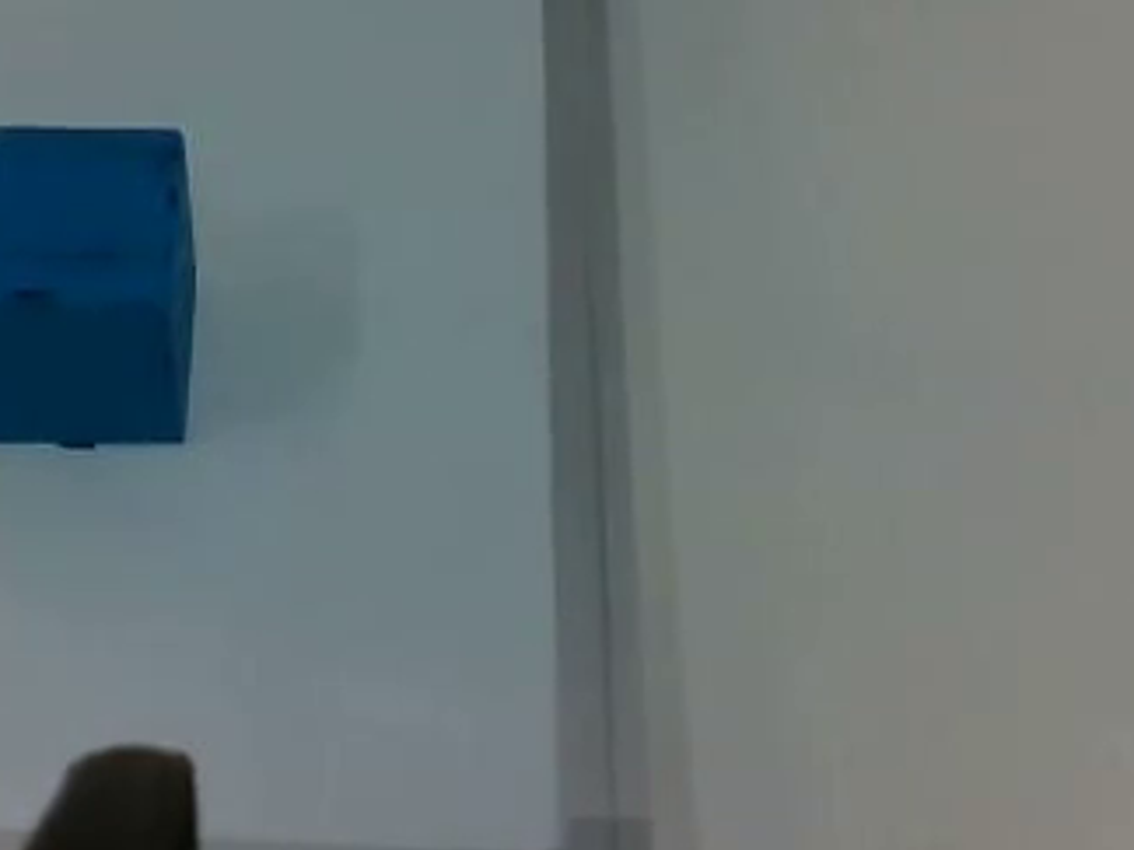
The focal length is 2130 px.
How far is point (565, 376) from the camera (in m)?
0.474
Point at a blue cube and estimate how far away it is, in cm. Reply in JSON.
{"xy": [61, 299], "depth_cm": 42.1}
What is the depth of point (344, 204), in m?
0.508
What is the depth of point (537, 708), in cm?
41.9
